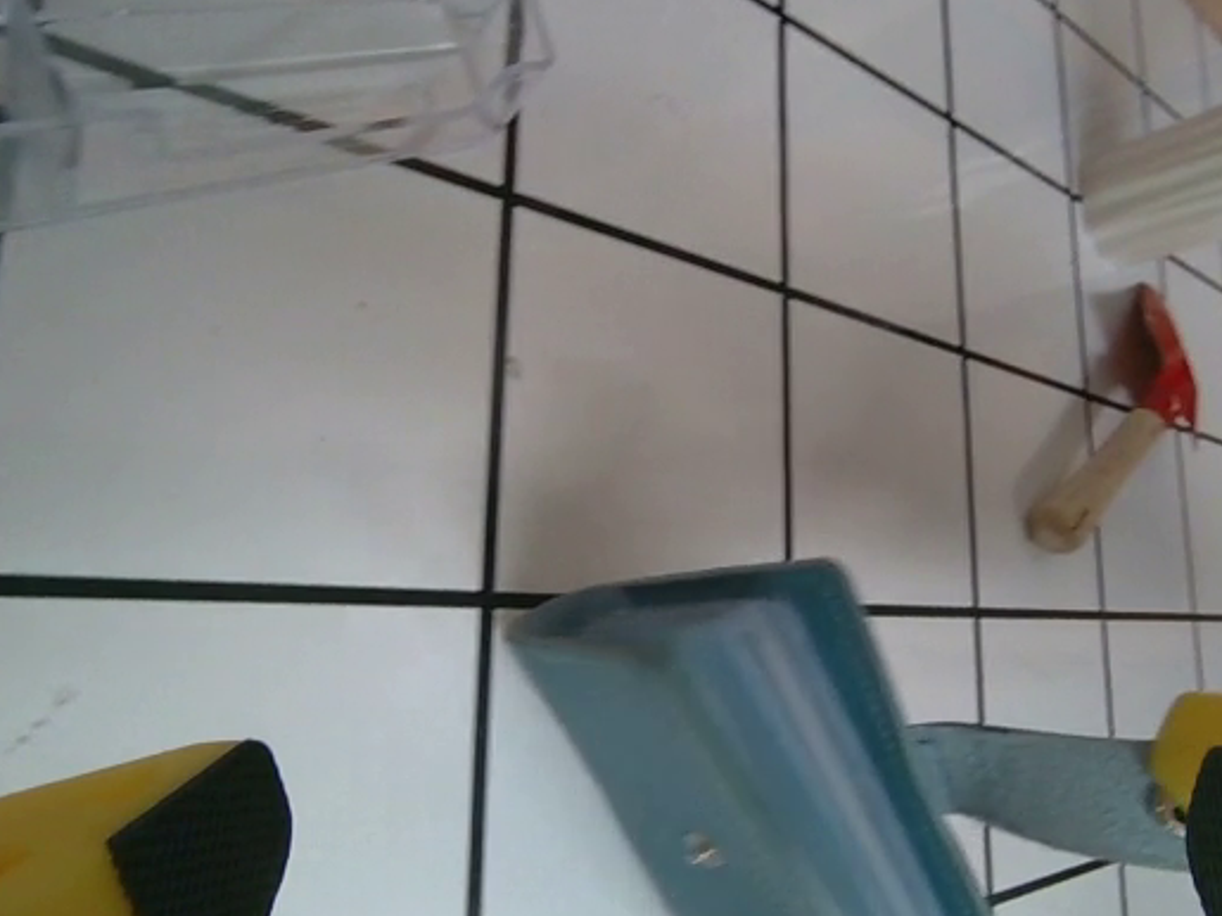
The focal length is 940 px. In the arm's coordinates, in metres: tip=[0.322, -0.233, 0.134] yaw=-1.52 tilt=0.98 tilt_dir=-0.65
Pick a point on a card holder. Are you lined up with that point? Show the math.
Card holder: at (765, 784)
Spot straight below the gripper: (288, 725)
Offset right in the picture ~ 0.067 m
Offset up in the picture ~ -0.010 m
Picture right, in the arm's axes = (cos(yaw), sin(yaw)) = (cos(-1.52), sin(-1.52)) = (0.051, -0.999)
Picture up, in the arm's axes = (-sin(yaw), cos(yaw)) = (0.999, 0.051)
Move = offset right * picture right + offset up * picture up = 0.067 * (0.051, -0.999) + (-0.010) * (0.999, 0.051) = (-0.007, -0.067) m
New position = tip + move = (0.322, -0.233) + (-0.007, -0.067) = (0.315, -0.300) m
Length of the move = sqrt((-0.007)**2 + (-0.067)**2) = 0.067 m
Lined up (within 0.02 m)? 0.067 >= 0.02, so no
